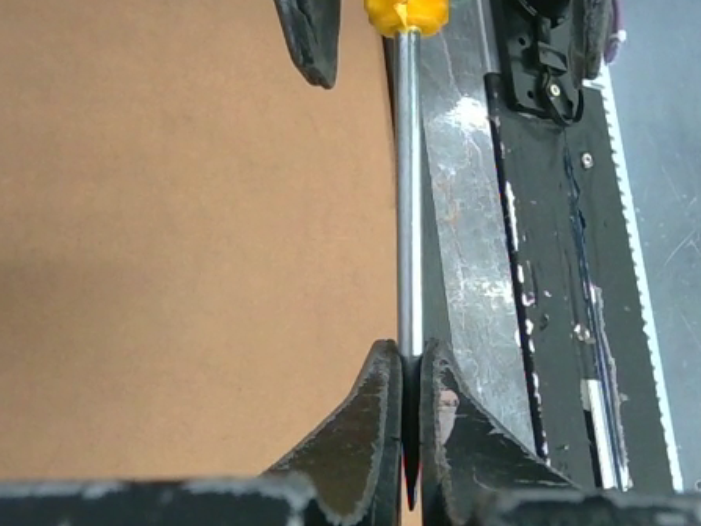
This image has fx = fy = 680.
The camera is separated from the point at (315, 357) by 32 centimeters.
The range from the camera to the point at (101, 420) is 27 centimeters.
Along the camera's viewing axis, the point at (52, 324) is 27 centimeters out.
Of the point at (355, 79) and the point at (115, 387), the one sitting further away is the point at (355, 79).
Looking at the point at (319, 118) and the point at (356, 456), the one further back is the point at (319, 118).
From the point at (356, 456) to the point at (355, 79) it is 31 centimeters.
